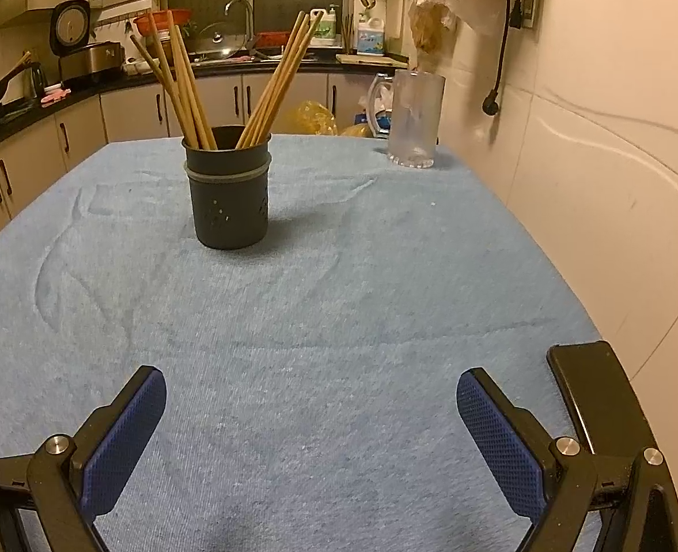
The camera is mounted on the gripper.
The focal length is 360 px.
Question: Do you think point (409, 417) or the dark holder located at (228, 198) is closer to the camera?
Answer: point (409, 417)

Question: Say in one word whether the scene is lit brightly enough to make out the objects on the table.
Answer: Yes

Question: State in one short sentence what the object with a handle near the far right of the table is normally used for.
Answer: It is normally used for holding drinks.

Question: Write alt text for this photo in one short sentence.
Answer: A gripper faces a table with a blue cloth, a dark container of wooden sticks and a clear mug, with a kitchen behind.

